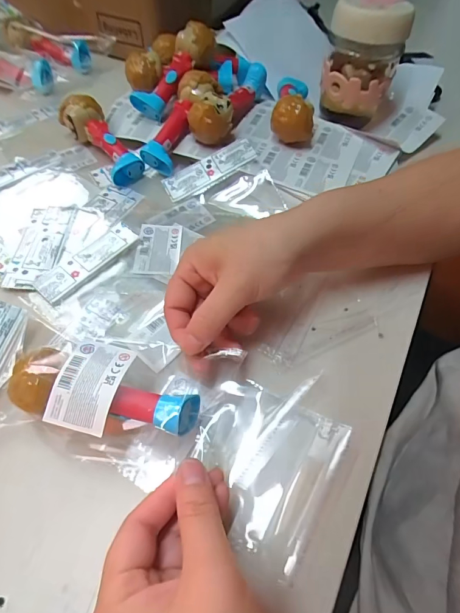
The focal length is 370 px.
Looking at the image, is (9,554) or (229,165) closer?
(9,554)

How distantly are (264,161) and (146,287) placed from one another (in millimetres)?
184

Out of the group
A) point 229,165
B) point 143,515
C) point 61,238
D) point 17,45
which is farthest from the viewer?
point 17,45

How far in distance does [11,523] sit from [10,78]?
51.5 cm

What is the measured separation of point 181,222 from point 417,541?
0.346m

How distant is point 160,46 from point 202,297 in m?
0.352

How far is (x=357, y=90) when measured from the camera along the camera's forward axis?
1.319 ft

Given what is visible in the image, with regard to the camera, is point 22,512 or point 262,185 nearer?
point 22,512

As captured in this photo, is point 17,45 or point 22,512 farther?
point 17,45

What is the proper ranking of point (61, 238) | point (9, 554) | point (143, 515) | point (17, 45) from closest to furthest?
point (143, 515) < point (9, 554) < point (61, 238) < point (17, 45)

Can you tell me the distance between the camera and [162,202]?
1.269ft

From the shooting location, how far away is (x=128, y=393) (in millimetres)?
239

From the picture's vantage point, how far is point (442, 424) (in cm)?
35.8

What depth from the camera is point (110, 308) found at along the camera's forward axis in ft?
1.039

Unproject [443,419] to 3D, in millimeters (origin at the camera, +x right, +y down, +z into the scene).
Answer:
(205, 109, 360)

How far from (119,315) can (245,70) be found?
0.363 meters

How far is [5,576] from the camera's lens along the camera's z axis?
218 millimetres

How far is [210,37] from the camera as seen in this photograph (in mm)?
433

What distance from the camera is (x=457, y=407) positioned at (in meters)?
0.357

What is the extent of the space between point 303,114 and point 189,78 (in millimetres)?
129

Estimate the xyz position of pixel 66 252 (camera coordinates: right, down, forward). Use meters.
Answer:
(-0.151, -0.050, 0.344)

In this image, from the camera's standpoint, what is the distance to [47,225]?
359mm

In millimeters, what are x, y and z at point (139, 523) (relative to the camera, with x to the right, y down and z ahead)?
(-47, 111, 192)
